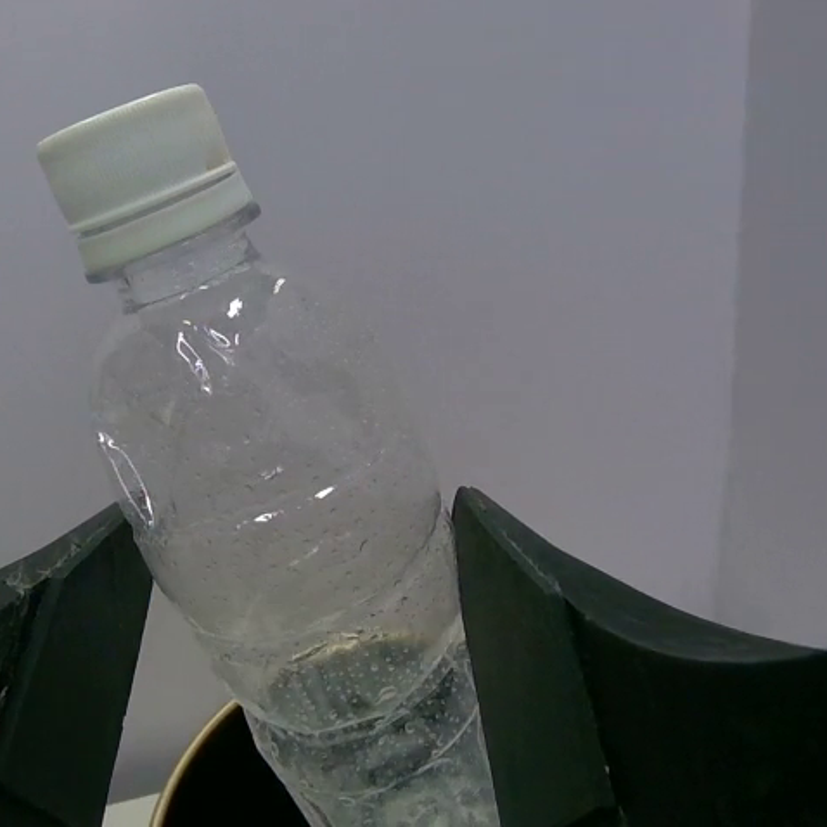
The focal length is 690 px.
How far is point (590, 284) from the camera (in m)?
0.540
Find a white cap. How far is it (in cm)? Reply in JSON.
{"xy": [144, 177], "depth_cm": 11.3}
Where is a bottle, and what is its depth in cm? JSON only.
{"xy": [267, 462], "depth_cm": 12.5}
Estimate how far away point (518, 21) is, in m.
0.460
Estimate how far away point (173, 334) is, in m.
0.122
